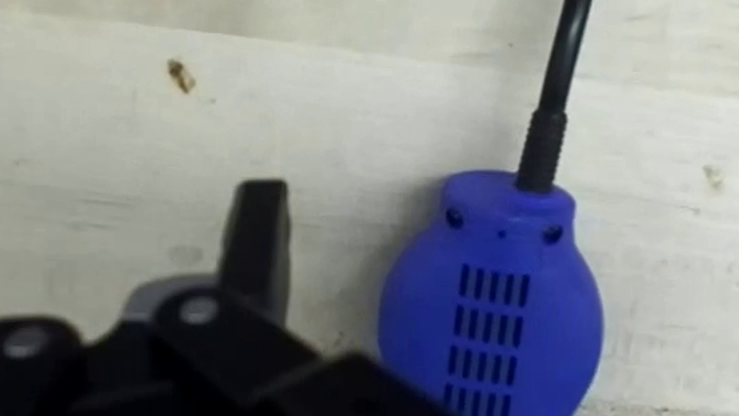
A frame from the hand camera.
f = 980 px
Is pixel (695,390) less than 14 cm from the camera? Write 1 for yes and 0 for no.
0
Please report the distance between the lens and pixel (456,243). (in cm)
23.1 cm
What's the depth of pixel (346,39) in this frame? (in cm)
24.4 cm
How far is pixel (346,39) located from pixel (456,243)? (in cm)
5.8 cm
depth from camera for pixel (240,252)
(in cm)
13.0 cm
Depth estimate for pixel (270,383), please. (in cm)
9.7 cm
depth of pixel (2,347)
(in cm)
10.6 cm
